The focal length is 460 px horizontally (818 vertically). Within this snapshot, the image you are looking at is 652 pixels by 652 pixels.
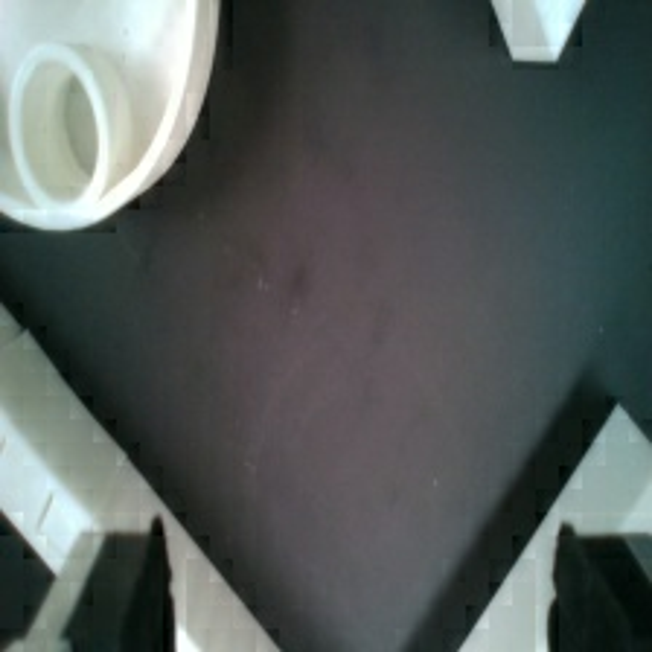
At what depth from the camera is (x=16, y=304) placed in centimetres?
19.2

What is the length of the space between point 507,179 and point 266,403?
0.113m

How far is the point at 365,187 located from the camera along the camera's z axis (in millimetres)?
185

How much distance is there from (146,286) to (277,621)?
0.350 ft

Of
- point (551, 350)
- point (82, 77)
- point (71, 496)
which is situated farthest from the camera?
point (551, 350)

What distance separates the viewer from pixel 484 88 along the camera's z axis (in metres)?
0.178

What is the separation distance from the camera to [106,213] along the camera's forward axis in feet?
0.504

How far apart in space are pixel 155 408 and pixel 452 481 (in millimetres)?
133

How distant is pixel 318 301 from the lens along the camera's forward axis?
193 millimetres

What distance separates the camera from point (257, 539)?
0.697ft

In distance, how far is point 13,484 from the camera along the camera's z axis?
6.74 inches

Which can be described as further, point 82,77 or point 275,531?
point 275,531

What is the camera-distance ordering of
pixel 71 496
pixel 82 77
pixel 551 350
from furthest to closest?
pixel 551 350 > pixel 71 496 > pixel 82 77

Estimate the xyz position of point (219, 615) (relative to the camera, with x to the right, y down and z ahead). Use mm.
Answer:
(-49, 73, 202)

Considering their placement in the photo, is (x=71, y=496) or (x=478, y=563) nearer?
(x=71, y=496)

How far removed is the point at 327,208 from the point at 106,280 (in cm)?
9.3

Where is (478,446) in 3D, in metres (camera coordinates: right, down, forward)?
(0.066, 0.032, 0.205)

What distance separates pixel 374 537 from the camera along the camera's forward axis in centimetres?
21.3

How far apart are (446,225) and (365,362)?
0.047 metres

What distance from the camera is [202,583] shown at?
203mm

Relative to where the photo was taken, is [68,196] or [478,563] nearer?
[68,196]

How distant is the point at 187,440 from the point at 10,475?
0.212 ft

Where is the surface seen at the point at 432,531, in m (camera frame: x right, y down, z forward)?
(0.047, 0.055, 0.212)
